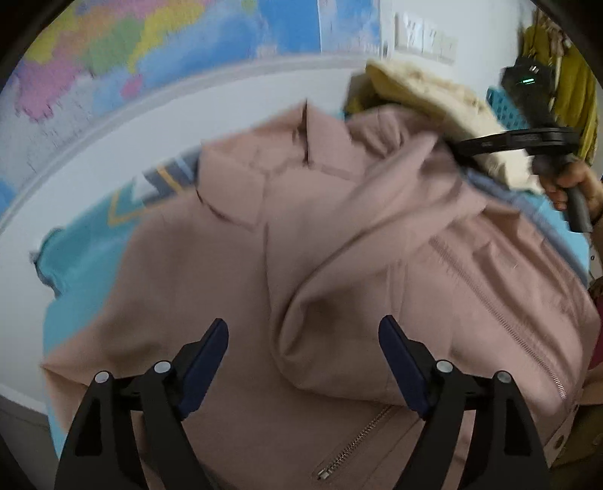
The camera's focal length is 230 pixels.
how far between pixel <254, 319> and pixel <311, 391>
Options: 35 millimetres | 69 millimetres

69 millimetres

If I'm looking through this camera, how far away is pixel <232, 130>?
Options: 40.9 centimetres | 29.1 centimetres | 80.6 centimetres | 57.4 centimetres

29.1 centimetres

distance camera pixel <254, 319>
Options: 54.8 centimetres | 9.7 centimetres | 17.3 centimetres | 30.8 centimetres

17.3 centimetres

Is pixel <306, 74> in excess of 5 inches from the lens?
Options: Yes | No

Yes

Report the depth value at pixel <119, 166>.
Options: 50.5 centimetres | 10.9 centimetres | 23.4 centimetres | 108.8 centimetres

23.4 centimetres

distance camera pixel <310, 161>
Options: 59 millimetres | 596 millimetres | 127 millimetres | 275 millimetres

275 millimetres

